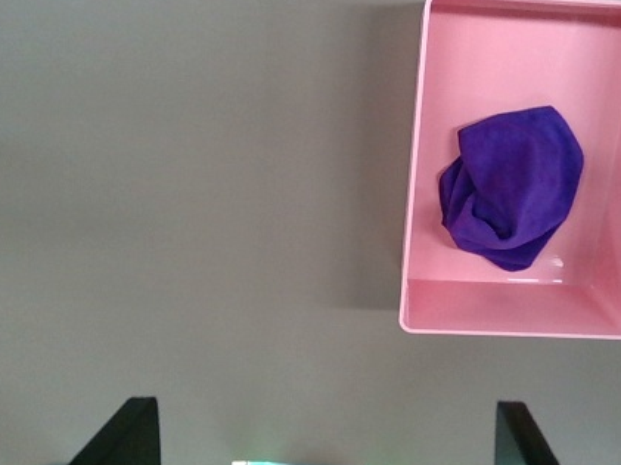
Operator: The cloth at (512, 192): nearer than 200mm to the end effector's fingertips? True or false?
Robot: False
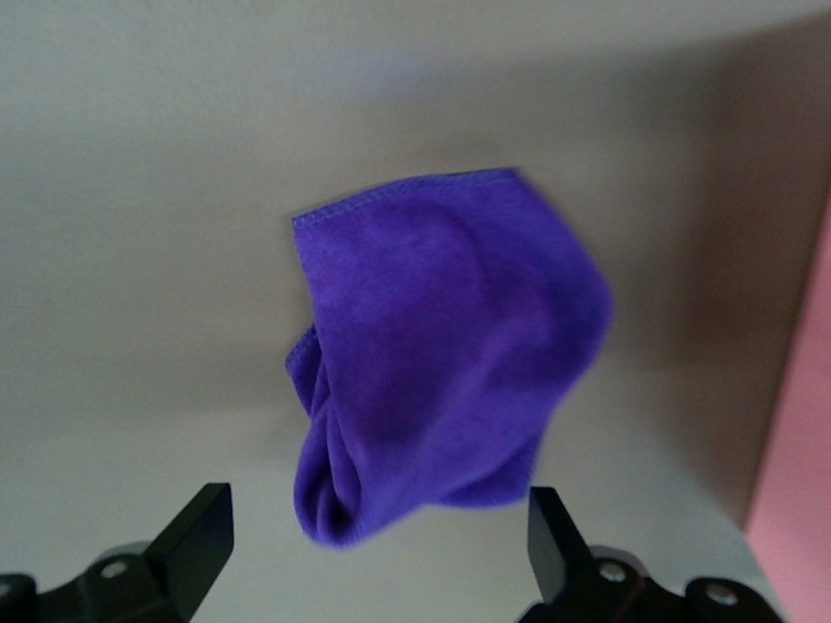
Operator: The purple cloth at (443, 357): nearer than 34mm to the end effector's fingertips? True or false?
Robot: False
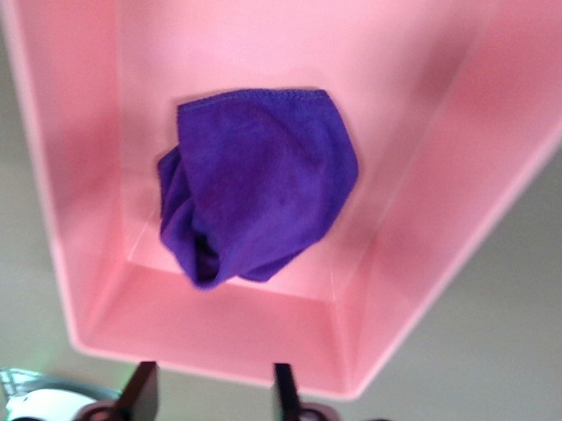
Operator: The cloth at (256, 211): nearer than 70mm to the end effector's fingertips? True or false?
Robot: False
